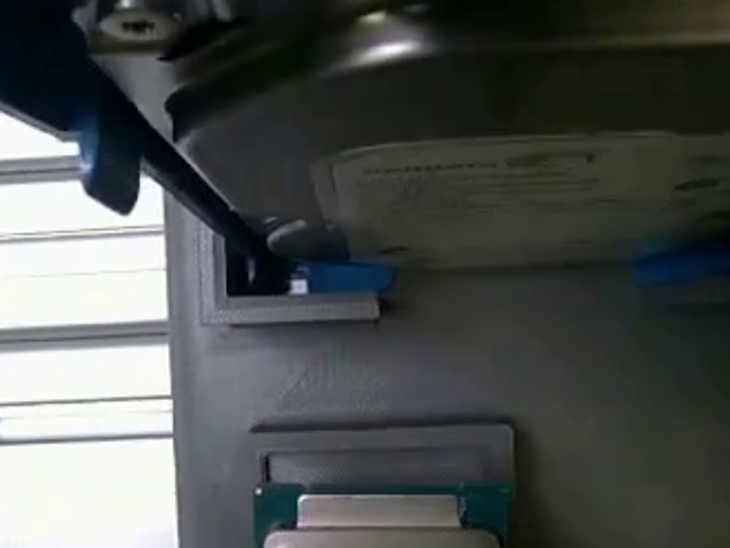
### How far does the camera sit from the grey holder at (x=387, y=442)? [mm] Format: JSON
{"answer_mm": 186}

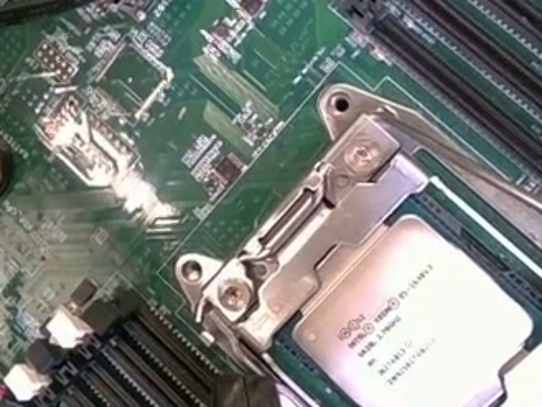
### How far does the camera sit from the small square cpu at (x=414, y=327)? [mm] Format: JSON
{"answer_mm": 151}

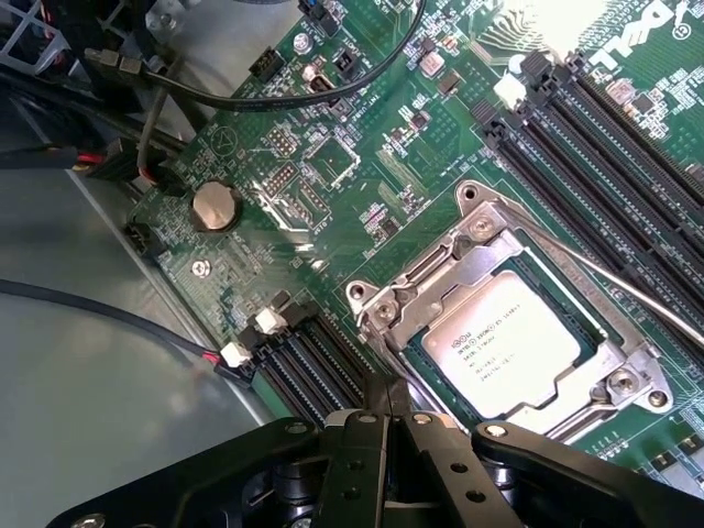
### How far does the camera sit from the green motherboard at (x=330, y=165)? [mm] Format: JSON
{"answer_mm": 170}

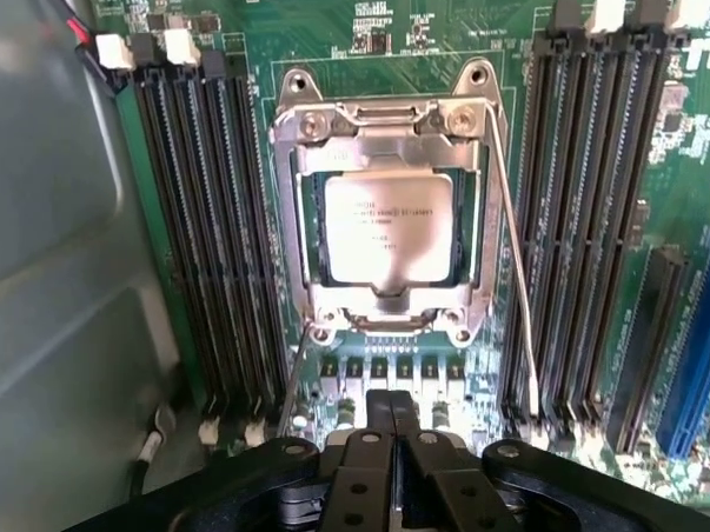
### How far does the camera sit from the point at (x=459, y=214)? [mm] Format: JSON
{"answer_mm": 155}

